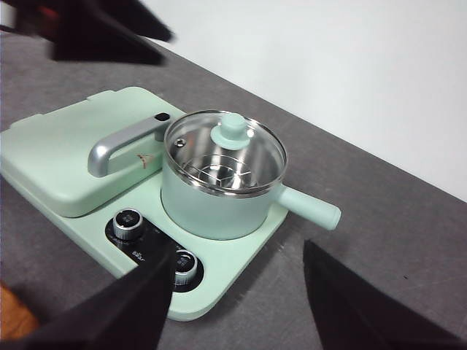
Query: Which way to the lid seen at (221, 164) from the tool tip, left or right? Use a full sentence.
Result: With respect to the fingers, the lid seen at (221, 164) is located on the left.
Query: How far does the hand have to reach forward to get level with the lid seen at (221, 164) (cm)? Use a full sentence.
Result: Counting only the direction the gripper points, the lid seen at (221, 164) is ahead of the jaw tips by 33.8 cm.
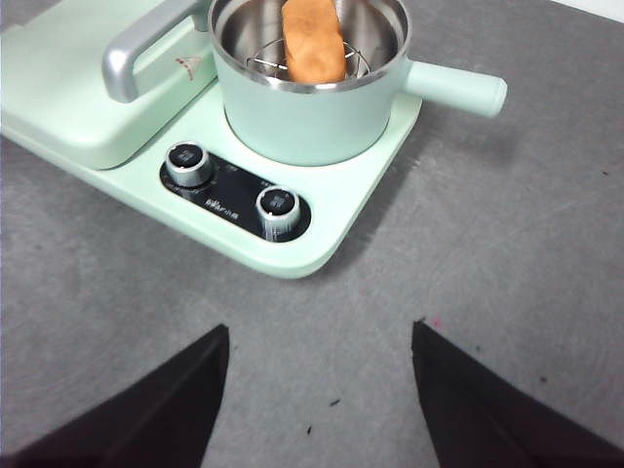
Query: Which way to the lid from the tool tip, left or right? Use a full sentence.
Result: With respect to the fingers, the lid is located on the left.
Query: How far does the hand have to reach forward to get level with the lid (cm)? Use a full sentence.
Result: Counting only the direction the gripper points, the lid is ahead of the jaw tips by 26.2 cm.
